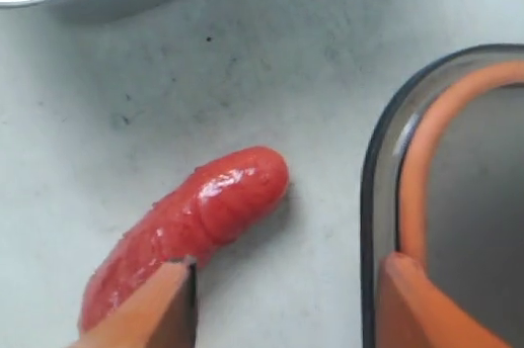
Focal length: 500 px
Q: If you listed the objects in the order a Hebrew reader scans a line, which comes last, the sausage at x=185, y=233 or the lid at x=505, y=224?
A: the sausage
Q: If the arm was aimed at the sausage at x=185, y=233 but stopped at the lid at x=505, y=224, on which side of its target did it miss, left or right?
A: right
